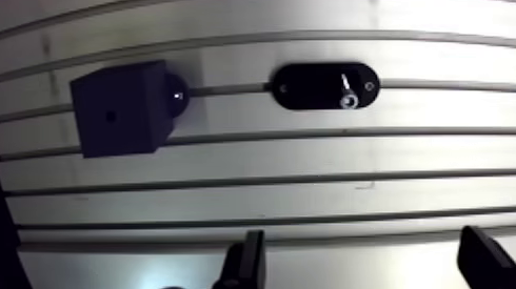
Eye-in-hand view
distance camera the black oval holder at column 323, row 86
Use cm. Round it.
37 cm
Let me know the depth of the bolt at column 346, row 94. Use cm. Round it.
34 cm
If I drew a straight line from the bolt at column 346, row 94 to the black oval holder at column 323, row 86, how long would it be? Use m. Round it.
0.04 m
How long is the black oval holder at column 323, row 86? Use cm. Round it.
11 cm
